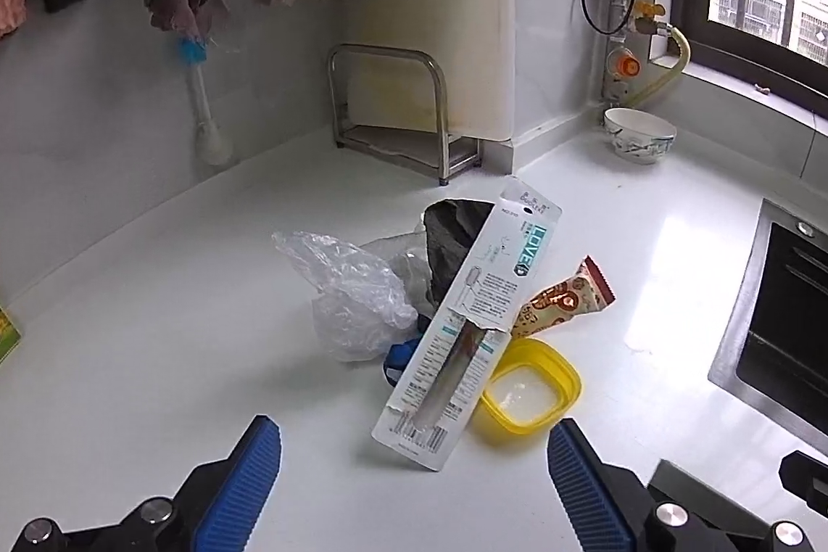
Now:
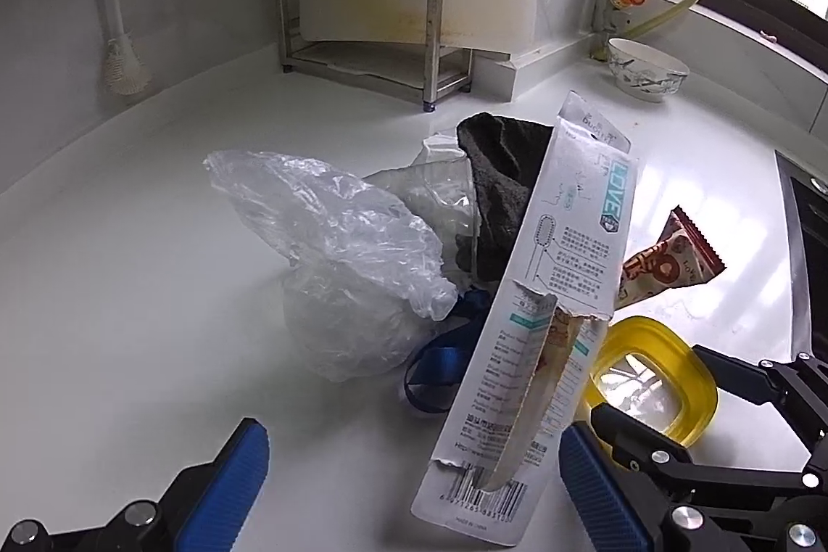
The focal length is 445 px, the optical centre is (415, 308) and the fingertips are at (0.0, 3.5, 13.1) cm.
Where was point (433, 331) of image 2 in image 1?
[403, 335]
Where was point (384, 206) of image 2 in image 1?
[368, 261]
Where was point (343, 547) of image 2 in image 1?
[332, 460]
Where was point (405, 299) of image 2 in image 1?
[379, 314]
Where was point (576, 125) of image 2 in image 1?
[513, 202]
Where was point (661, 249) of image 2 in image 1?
[562, 287]
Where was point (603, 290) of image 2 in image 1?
[507, 313]
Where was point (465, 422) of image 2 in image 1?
[407, 386]
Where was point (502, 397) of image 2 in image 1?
[433, 375]
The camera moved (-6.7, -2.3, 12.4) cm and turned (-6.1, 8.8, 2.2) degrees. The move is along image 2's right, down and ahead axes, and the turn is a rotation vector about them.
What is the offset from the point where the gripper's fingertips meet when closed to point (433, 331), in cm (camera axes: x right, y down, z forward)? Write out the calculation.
Same point in image 1: (403, 335)
Lens distortion: small
With the camera's turn undone = (403, 335) rotated by (6.1, -8.8, -2.2) degrees = (334, 289)
Shift in x = 334 - 433 = -99 px
Pixels from centre = 334 - 415 = -81 px
Depth = (focal length * move right - pixels from centre * move ahead) / shift = (445 * (-6.7) - (-81) * 12.4) / (-99) = (-2981.5 - (-1004.4)) / (-99) = -1977.1 / (-99) = 20.0 cm
Right of the camera = (x - centre x) * depth / focal length = (433 - 415) * 20.0 / 445 = 0.8 cm
Down from the camera = (y - centre y) * depth / focal length = (331 - 308) * 20.0 / 445 = 1.0 cm
From the fingertips = (right, down, depth) - fingertips = (0.8, 1.0, 20.0) - (0.0, 3.5, 13.1) = (0.8, -2.5, 6.9) cm
Between the fingers? no
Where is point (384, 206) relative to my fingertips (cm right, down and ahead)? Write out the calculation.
Same point in image 1: (368, 261)
Lens distortion: small
With the camera's turn undone = (368, 261) rotated by (6.1, -8.8, -2.2) degrees = (293, 213)
Shift in x = 293 - 384 = -91 px
Pixels from centre = 293 - 415 = -122 px
Depth = (focal length * move right - pixels from centre * move ahead) / shift = (445 * (-6.7) - (-122) * 12.4) / (-91) = (-2981.5 - (-1512.8)) / (-91) = -1468.7 / (-91) = 16.1 cm
Right of the camera = (x - centre x) * depth / focal length = (384 - 415) * 16.1 / 445 = -1.1 cm
Down from the camera = (y - centre y) * depth / focal length = (206 - 308) * 16.1 / 445 = -3.7 cm
From the fingertips = (right, down, depth) - fingertips = (-1.1, -3.7, 16.1) - (0.0, 3.5, 13.1) = (-1.1, -7.2, 3.0) cm
Between the fingers? no
